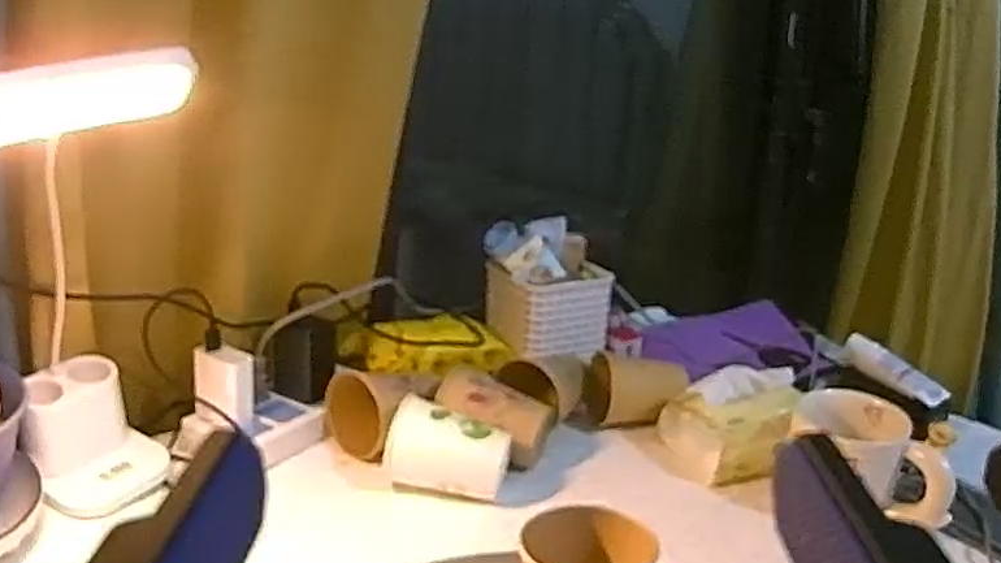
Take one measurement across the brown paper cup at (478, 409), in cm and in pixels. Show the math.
True size ≈ 9.3 cm
Endpoints: (437, 390), (544, 441)
Size in the image = √((544 - 437)² + (441 - 390)²) = 119 px
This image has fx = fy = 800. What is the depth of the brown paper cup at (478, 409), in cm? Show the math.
Distance = focal length × true size / size in the image = 800 × 9.3 / 119 = 62.5 cm
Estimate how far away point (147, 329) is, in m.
0.56
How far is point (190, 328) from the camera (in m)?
0.58
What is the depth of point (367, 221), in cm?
68.1
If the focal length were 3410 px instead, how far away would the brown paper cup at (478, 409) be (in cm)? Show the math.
Distance = focal length × true size / size in the image = 3410 × 9.3 / 119 = 266.5 cm
